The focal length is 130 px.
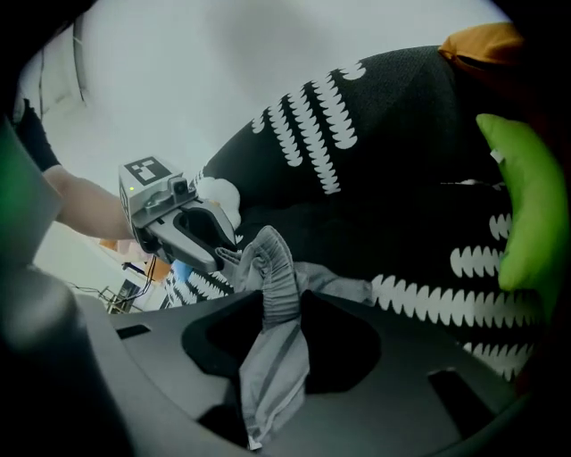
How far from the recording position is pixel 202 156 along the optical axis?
0.588 metres

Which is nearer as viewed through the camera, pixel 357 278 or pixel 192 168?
pixel 357 278

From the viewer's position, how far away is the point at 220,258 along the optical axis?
5.46 inches

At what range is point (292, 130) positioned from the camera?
0.918ft

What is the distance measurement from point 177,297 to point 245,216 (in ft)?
1.454

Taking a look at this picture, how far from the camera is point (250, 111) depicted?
0.341m

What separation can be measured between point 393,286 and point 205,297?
17.44 inches

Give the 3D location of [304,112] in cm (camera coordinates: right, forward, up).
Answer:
(4.4, 24.1, 24.9)

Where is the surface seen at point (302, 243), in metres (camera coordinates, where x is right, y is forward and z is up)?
(0.039, 0.298, -0.038)

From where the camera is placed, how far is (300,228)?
33.2 centimetres

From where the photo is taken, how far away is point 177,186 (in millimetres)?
153

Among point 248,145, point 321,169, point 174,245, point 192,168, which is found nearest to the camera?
point 174,245

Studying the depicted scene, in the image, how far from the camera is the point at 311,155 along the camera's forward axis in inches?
11.53

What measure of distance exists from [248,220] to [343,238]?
1.165 ft

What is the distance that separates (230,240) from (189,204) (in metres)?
0.092

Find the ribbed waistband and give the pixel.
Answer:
(272, 264)

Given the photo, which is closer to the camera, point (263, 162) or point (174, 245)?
point (174, 245)

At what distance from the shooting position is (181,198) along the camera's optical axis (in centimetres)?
16.7
